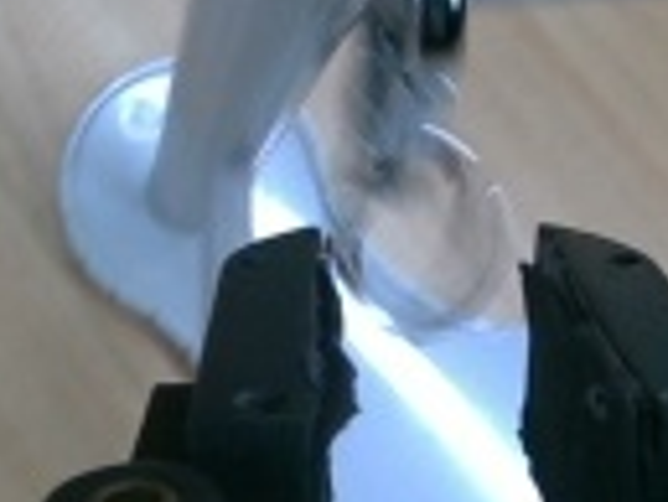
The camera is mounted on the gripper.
is point (x=308, y=178) closer than 0.6 m to the camera
(yes/no)
Answer:
Yes.
is point (x=126, y=225) closer than 0.1 m to the camera
(yes/no)
Answer:
No.
is point (x=644, y=478) closer than 0.04 m to the camera
(yes/no)
Answer:
No.
is point (x=308, y=276) closer than 0.05 m to the camera
(yes/no)
Answer:
No.
is point (x=660, y=385) closer than 0.16 m to the camera
(yes/no)
Answer:
Yes.
is point (x=7, y=282) closer than 0.5 m to the camera
(yes/no)
Answer:
Yes.
What's the camera's distance to point (x=142, y=307)?
Answer:
~0.245 m.
